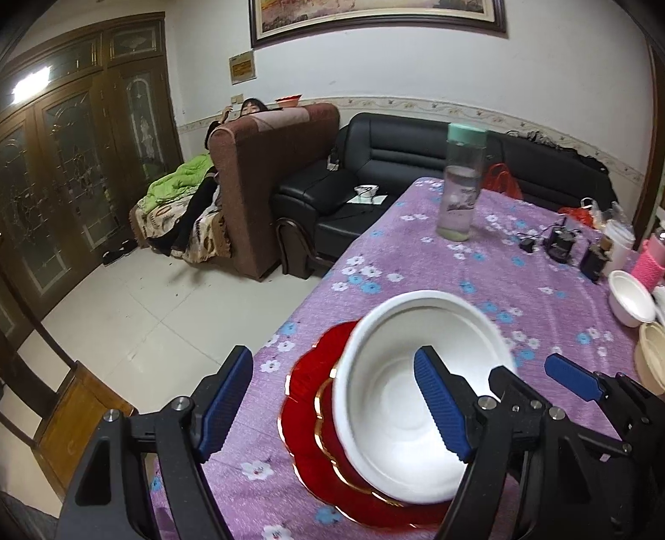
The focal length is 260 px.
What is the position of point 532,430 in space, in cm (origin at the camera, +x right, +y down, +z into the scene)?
(7.7, 6.1, 6.4)

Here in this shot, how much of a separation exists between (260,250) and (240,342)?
528 mm

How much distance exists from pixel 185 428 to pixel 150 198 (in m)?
2.308

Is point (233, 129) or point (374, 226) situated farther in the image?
point (233, 129)

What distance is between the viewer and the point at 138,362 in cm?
110.4

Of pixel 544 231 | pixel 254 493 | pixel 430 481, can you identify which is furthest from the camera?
pixel 544 231

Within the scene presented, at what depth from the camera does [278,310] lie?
4.530ft

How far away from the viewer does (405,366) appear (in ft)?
0.669

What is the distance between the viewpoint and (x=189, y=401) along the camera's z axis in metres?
0.071

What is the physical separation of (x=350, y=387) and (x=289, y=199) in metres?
1.249

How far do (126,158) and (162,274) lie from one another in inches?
61.17

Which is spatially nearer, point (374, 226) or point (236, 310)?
point (374, 226)

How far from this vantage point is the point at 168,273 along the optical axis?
67.17 inches

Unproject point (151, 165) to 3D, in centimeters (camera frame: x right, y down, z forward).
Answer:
(-204.6, -120.5, 229.6)

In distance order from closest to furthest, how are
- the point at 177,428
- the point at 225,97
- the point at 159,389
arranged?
the point at 177,428 → the point at 159,389 → the point at 225,97

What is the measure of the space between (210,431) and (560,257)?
1.913 feet

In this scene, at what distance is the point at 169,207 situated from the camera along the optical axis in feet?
5.481

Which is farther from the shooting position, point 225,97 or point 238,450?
point 225,97

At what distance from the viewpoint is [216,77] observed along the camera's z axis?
1.878 m

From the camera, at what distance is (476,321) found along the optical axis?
186 mm

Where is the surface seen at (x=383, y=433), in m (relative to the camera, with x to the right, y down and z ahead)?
(0.039, 0.123, 0.168)

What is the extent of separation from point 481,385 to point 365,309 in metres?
0.170

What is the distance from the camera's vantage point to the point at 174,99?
216.7 cm
